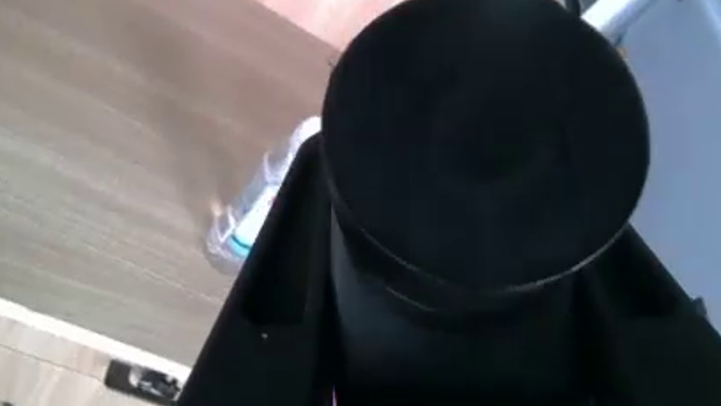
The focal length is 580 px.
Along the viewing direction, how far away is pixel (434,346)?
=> approximately 8.3 cm
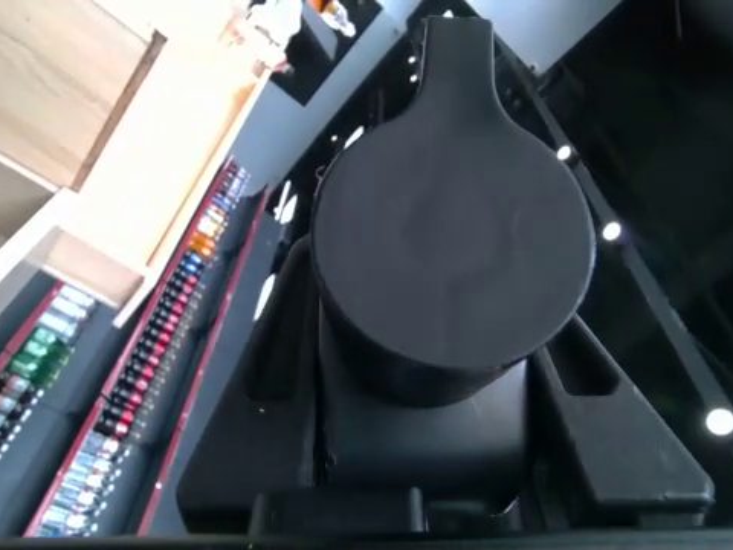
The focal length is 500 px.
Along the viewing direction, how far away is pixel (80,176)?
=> approximately 76.6 cm
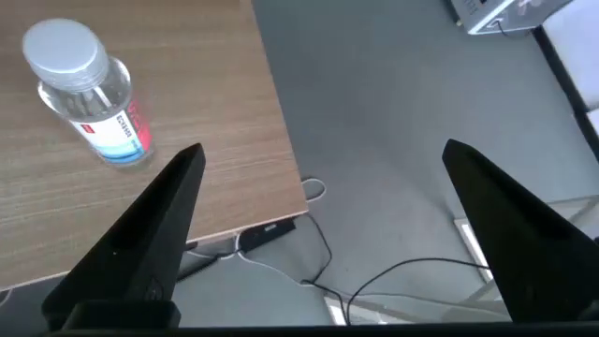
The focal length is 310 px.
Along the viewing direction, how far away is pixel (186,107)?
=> approximately 40.3 cm
